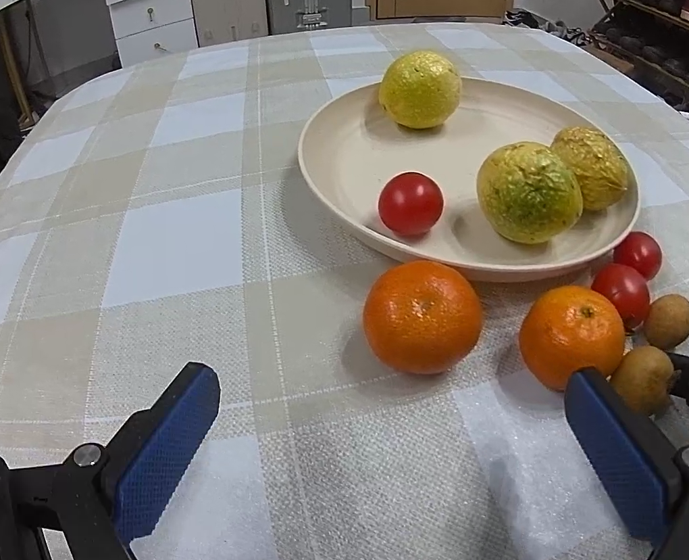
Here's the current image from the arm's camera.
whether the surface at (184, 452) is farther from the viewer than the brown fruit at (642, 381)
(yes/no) no
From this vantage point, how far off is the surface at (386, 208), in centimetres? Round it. It's about 20 cm away.
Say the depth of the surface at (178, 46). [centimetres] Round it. Maybe 156 cm.
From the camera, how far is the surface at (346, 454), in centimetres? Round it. Looks like 15 cm.
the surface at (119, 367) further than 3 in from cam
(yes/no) yes
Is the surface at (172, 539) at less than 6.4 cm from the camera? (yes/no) no
